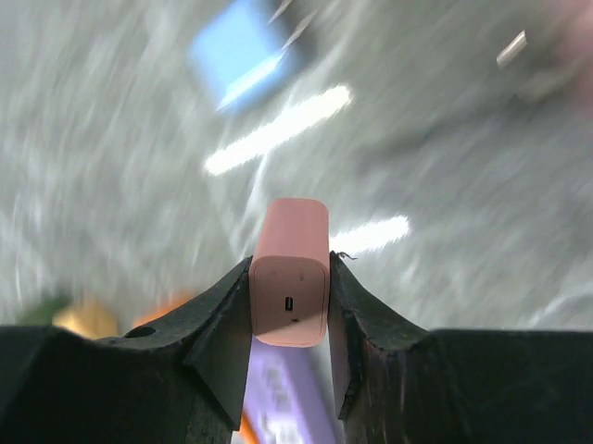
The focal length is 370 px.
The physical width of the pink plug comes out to 1.1 in.
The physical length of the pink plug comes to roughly 2.3 in.
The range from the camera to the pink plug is 4.7 in.
